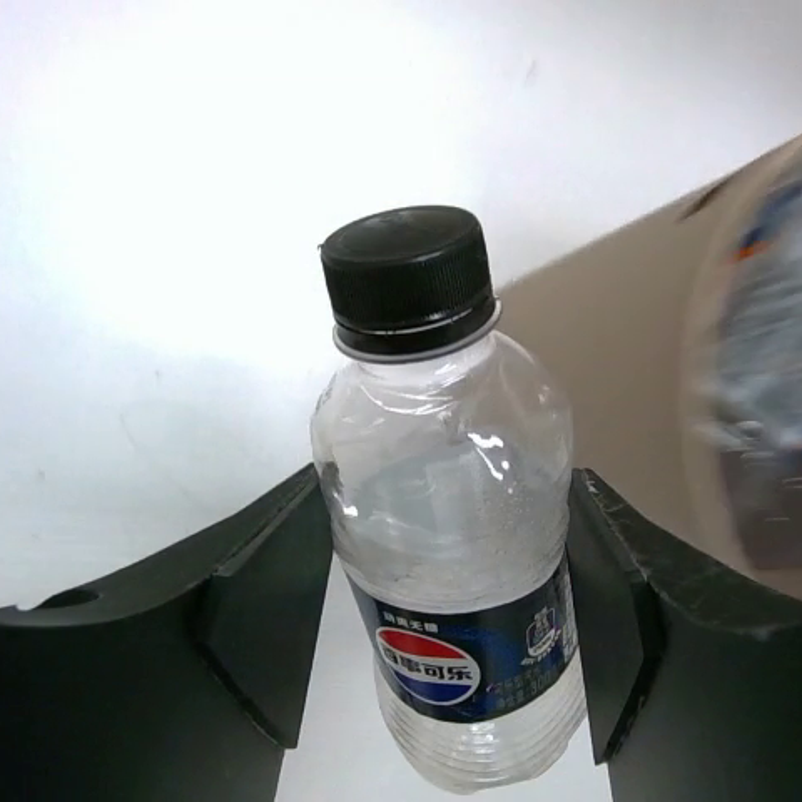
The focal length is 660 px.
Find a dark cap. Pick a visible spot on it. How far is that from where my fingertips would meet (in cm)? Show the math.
Where the fingertips would meet: pixel (449, 481), depth ≈ 14.9 cm
Dark cap: pixel (406, 271), depth ≈ 10.7 cm
Ahead = object depth − fingertip depth = 10.7 − 14.9 = -4.2 cm
Right of the fingertips ≈ -0.6 cm
Down from the fingertips ≈ -3.9 cm
Total distance = √(ahead² + right² + down²) = √((-4.2)² + (-0.6)² + (-3.9)²) = 5.8 cm
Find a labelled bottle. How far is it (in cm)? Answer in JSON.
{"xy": [443, 426], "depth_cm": 12.2}
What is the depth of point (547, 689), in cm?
15.5
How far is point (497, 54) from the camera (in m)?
0.43
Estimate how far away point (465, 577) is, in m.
0.13
